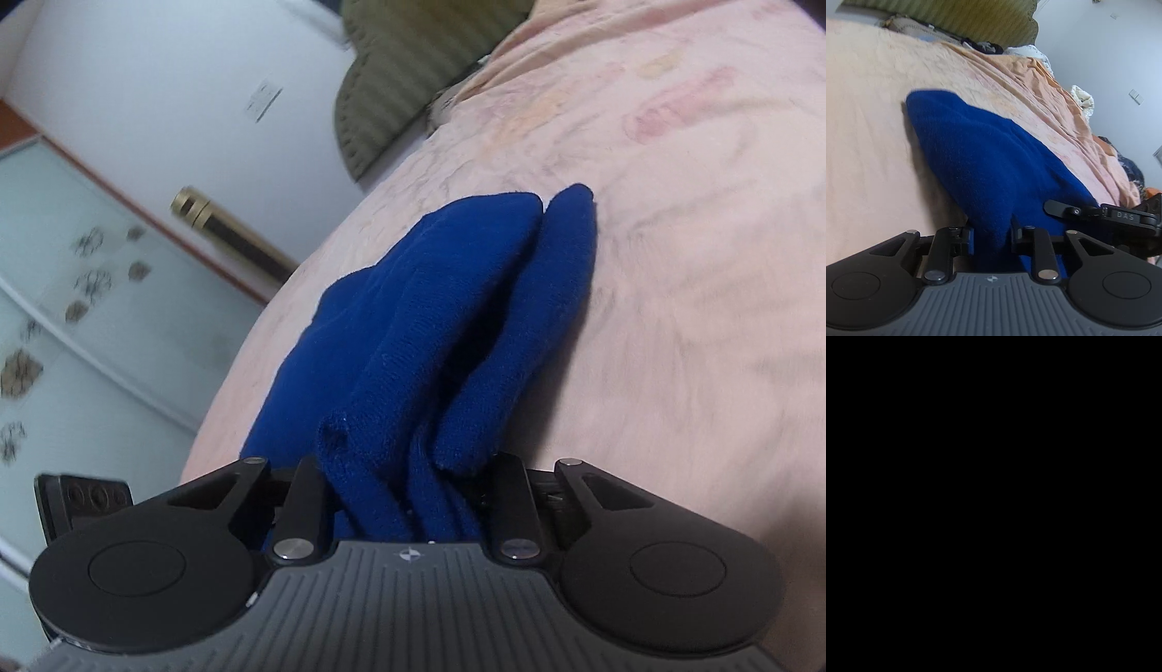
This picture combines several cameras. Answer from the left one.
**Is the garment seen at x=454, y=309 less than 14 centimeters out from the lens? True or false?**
true

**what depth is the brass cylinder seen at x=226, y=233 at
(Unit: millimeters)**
1299 millimeters

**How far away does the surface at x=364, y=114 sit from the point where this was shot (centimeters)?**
124.9 centimeters

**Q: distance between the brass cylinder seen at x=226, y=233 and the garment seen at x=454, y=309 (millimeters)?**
1449 millimeters

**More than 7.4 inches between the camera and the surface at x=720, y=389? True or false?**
false

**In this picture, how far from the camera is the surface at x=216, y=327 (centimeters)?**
146.1 centimeters

